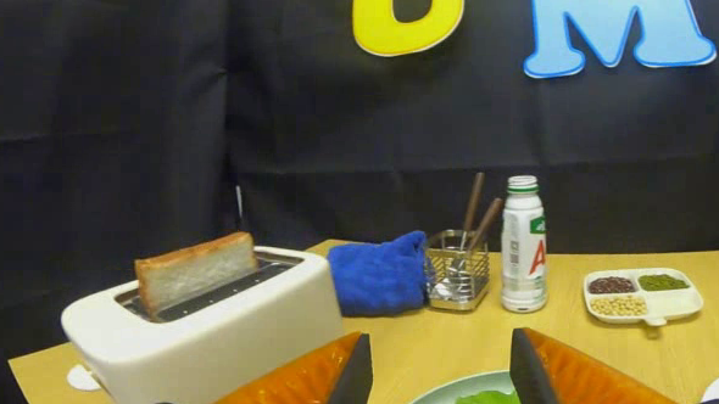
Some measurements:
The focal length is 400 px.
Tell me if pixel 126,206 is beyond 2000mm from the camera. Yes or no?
no

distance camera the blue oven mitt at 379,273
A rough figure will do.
approx. 568mm

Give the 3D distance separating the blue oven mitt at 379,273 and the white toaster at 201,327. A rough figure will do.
approx. 370mm

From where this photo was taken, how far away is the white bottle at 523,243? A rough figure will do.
approx. 469mm

